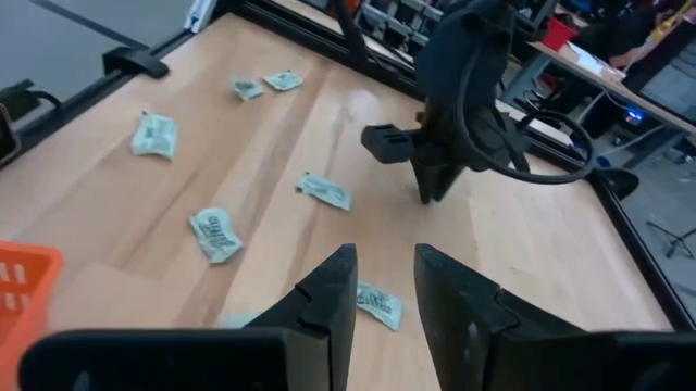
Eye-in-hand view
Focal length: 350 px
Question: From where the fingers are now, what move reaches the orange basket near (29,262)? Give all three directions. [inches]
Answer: left: 6.7 in, down: 1.4 in and forward: 2.2 in

